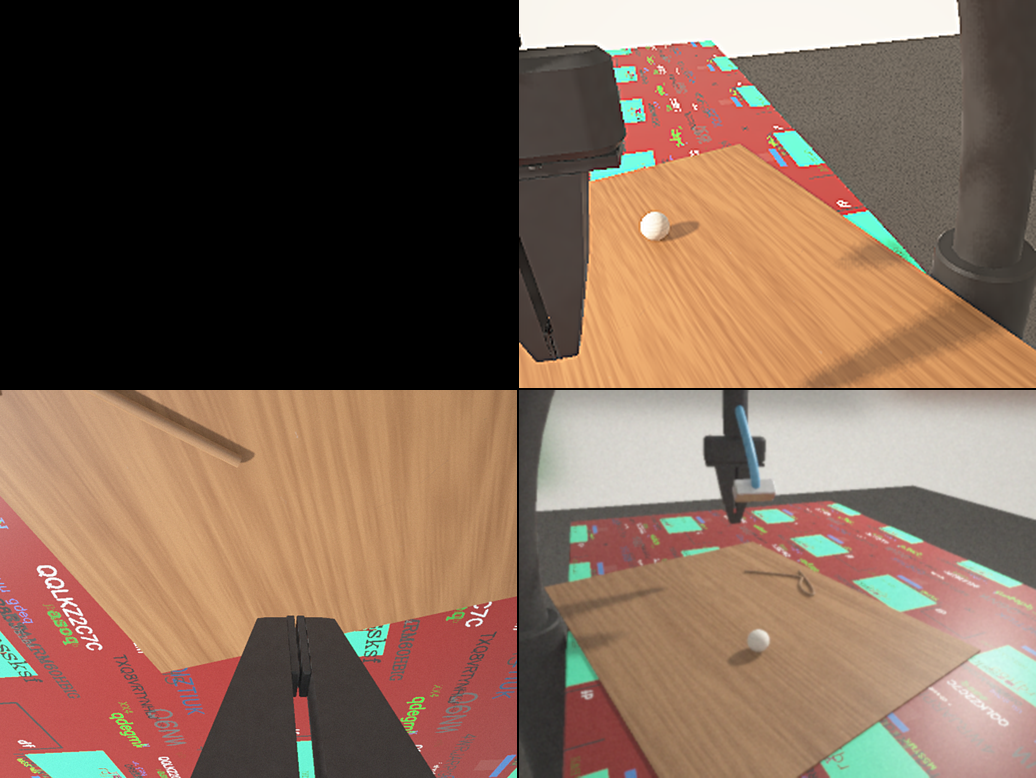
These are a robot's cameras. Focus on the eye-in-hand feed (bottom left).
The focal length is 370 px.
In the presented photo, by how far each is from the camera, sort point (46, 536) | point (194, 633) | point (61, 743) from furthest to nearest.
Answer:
point (61, 743) → point (194, 633) → point (46, 536)

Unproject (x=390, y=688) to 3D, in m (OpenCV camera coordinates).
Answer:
(0.110, 0.087, 0.309)

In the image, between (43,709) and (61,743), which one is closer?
(43,709)

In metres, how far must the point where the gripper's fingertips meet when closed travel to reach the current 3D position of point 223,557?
0.12

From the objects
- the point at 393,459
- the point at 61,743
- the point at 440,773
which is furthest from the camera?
the point at 440,773

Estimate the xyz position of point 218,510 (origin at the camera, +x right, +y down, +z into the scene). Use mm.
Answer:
(-20, -37, 190)

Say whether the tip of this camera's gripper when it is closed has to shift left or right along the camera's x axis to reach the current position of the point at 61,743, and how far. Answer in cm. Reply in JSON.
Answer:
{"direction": "left", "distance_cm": 20.7}

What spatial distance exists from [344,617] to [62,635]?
19.4 centimetres

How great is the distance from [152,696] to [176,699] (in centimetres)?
1.9

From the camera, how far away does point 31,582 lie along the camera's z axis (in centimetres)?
22.5

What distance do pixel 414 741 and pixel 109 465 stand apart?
1.221 ft

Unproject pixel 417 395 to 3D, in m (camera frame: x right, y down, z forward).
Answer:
(0.065, -0.077, 0.154)

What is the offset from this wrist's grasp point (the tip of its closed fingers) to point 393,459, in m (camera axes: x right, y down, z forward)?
(0.052, -0.069, 0.070)

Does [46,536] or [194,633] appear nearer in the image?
[46,536]

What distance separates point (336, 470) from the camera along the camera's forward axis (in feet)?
0.57

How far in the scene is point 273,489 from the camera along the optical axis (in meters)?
0.18

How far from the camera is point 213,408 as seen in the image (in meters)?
0.16

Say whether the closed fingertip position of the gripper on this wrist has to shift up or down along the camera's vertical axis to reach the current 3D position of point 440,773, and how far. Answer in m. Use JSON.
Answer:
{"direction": "down", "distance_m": 0.209}

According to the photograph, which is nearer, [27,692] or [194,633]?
[194,633]

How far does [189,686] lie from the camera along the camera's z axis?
30.4 cm

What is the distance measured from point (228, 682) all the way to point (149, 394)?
0.22 meters

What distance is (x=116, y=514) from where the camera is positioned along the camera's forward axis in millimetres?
190

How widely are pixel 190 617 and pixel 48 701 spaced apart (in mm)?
173

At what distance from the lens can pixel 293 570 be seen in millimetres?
217

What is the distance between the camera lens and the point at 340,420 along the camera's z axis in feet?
0.53

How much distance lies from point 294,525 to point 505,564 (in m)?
0.13

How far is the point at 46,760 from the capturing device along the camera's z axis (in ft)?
1.31
